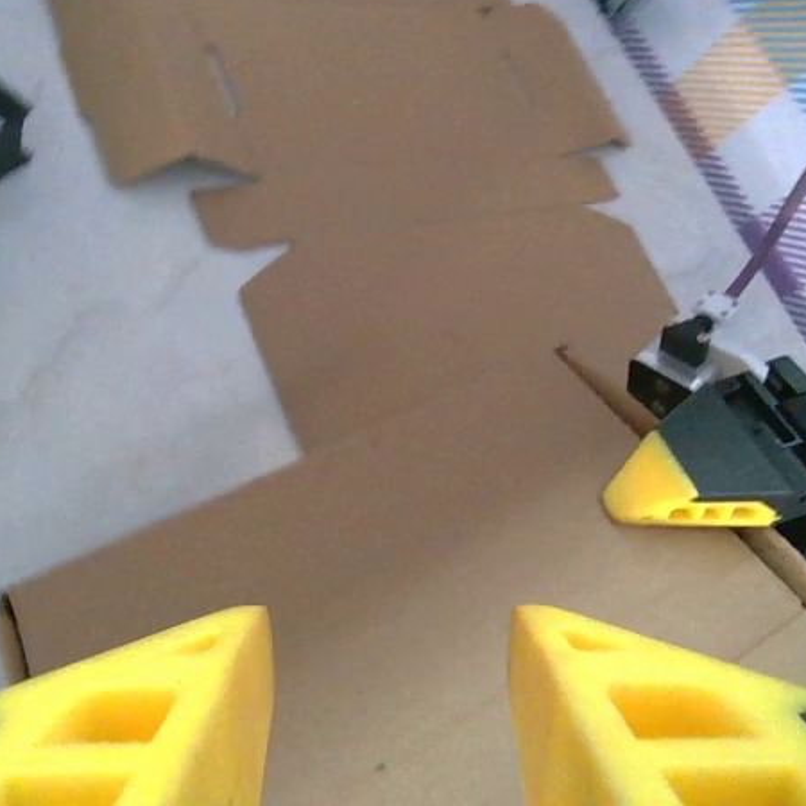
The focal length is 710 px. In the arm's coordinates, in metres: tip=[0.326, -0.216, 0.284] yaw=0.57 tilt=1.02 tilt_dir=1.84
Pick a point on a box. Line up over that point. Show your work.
Box: at (414, 466)
Spot straight below the gripper: (129, 723)
Error right in the picture ≈ 0.094 m
Error up in the picture ≈ 0.100 m
Picture right, in the arm's axes = (cos(yaw), sin(yaw)) = (cos(0.57), sin(0.57)) = (0.842, 0.540)
Picture up, in the arm's axes = (-sin(yaw), cos(yaw)) = (-0.540, 0.842)
Move = error right × picture right + error up × picture up = 0.094 × (0.842, 0.540) + 0.100 × (-0.540, 0.842) = (0.025, 0.135) m
Goal = tip + move = (0.326, -0.216) + (0.025, 0.135) = (0.351, -0.081) m
Length of the move = √(0.025² + 0.135²) = 0.137 m
Lined up before the move (within 0.02 m)? 0.137 ≥ 0.02, so no
